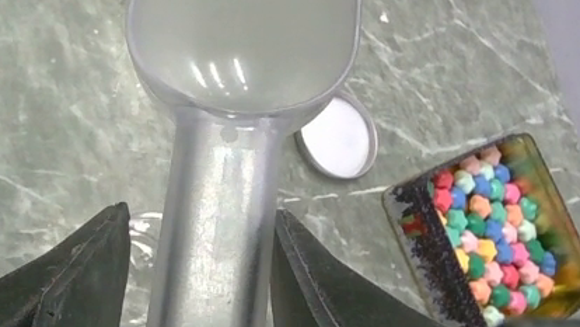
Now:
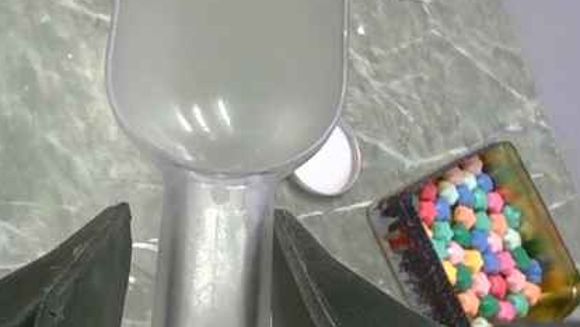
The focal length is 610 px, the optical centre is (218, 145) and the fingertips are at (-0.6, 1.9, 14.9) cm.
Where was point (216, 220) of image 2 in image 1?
[225, 158]
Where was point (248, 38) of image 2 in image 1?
[265, 3]
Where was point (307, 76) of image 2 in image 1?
[320, 38]
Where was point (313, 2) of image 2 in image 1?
out of view
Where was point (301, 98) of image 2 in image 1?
[313, 57]
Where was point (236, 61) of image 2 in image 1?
[253, 23]
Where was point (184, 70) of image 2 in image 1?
[202, 29]
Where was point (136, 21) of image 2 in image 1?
out of view
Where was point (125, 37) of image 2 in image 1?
out of view
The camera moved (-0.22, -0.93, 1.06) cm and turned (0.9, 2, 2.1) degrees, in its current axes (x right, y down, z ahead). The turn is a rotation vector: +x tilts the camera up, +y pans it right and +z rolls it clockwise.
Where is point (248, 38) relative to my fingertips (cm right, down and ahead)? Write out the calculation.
Match in image 1: (265, 3)
Lens distortion: small
With the camera's turn undone = (265, 3) rotated by (-0.9, -2, -2.1) degrees = (238, 12)
Parallax in y = 12 - 38 = -26 px
Pixels from centre = 12 - 145 = -133 px
Depth = (focal length * move down - pixels from centre * move ahead) / parallax = (610 * (-0.93) - (-133) * 1.06) / (-26) = (-567.3 - (-140.98)) / (-26) = -426.32 / (-26) = 16.4 cm
Right of the camera = (x - centre x) * depth / focal length = (248 - 218) * 16.4 / 610 = 0.8 cm
Down from the camera = (y - centre y) * depth / focal length = (38 - 145) * 16.4 / 610 = -2.9 cm
From the fingertips = (right, down, depth) - fingertips = (0.8, -2.9, 16.4) - (-0.6, 1.9, 14.9) = (1.4, -4.8, 1.5) cm
Is that point where the fingertips would close? no
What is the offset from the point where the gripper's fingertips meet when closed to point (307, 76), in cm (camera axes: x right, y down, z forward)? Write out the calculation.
Match in image 1: (320, 38)
Lens distortion: small
With the camera's turn undone = (320, 38) rotated by (-0.9, -2, -2.1) degrees = (294, 45)
Parallax in y = 45 - 76 = -31 px
Pixels from centre = 45 - 145 = -100 px
Depth = (focal length * move down - pixels from centre * move ahead) / parallax = (610 * (-0.93) - (-100) * 1.06) / (-31) = (-567.3 - (-106)) / (-31) = -461.3 / (-31) = 14.9 cm
Right of the camera = (x - centre x) * depth / focal length = (307 - 218) * 14.9 / 610 = 2.2 cm
Down from the camera = (y - centre y) * depth / focal length = (76 - 145) * 14.9 / 610 = -1.7 cm
From the fingertips = (right, down, depth) - fingertips = (2.2, -1.7, 14.9) - (-0.6, 1.9, 14.9) = (2.8, -3.6, 0.0) cm
Is that point where the fingertips would close? no
